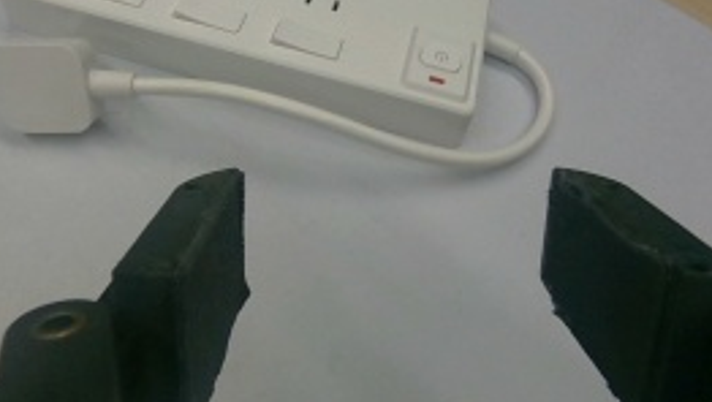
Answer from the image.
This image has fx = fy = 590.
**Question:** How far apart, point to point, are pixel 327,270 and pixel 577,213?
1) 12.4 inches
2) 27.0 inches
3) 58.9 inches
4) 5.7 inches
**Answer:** 4

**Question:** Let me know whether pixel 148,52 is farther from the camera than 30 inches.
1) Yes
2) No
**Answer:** 2

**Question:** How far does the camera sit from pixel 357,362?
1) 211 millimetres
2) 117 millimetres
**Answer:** 1

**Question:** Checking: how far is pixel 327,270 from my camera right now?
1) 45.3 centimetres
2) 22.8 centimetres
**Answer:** 2

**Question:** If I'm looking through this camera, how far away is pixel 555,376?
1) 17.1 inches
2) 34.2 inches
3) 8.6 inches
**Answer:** 3

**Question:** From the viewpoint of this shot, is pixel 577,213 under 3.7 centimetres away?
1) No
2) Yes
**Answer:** 1

